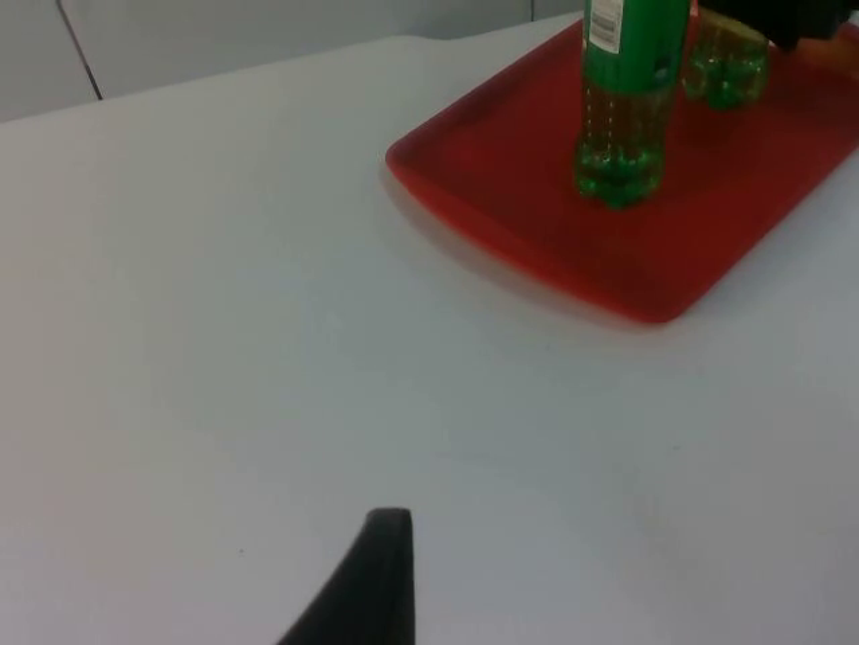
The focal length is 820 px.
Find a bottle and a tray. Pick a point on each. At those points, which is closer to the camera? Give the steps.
Bottle: at (634, 36), depth ≈ 47.5 cm
Tray: at (487, 164), depth ≈ 62.1 cm
Compare the depths: 47.5 < 62.1
Closer to the camera: bottle
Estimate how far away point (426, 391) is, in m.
0.49
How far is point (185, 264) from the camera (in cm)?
57.4
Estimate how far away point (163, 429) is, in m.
0.48
